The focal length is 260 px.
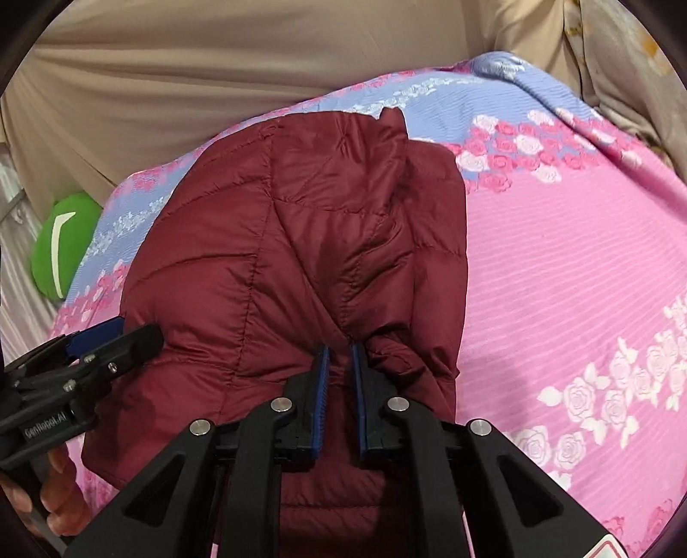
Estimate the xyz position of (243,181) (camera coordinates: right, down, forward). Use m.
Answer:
(-0.062, -0.066, 0.145)

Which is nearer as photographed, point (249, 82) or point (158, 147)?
point (249, 82)

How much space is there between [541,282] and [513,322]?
0.041 meters

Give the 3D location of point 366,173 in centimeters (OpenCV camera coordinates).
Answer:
(1.2, -6.5, 14.1)

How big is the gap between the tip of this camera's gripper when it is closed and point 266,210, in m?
0.090

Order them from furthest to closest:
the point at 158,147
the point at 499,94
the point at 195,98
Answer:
the point at 158,147 > the point at 195,98 > the point at 499,94

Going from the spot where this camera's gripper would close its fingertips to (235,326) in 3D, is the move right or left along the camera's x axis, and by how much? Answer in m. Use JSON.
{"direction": "left", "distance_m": 0.054}

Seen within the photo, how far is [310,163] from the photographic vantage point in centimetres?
14.4

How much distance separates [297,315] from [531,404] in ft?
0.438

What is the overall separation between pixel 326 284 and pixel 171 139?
25.75 inches

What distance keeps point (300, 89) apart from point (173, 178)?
35.8 centimetres

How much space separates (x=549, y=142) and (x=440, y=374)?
0.324m

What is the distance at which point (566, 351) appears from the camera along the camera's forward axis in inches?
4.54

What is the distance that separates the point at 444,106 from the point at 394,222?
1.046ft

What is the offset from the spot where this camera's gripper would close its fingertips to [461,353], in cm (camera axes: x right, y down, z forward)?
(6.7, 0.1, 1.4)

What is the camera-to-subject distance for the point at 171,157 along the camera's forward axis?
1.711 feet

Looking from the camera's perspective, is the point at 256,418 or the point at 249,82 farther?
the point at 249,82

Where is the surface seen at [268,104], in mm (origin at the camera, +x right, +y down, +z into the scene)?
(-167, -399, 460)

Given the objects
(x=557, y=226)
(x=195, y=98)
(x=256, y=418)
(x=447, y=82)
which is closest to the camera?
(x=256, y=418)

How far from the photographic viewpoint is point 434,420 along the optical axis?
0.066 metres

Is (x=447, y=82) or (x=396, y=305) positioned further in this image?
(x=447, y=82)

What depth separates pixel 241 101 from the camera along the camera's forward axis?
0.439 metres

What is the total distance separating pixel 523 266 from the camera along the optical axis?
0.160 m

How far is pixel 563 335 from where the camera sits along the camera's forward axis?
0.122m

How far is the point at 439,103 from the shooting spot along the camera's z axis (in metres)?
0.315

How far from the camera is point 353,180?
138 mm

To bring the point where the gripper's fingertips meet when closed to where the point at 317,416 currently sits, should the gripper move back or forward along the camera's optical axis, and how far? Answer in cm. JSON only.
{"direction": "back", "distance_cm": 5.6}
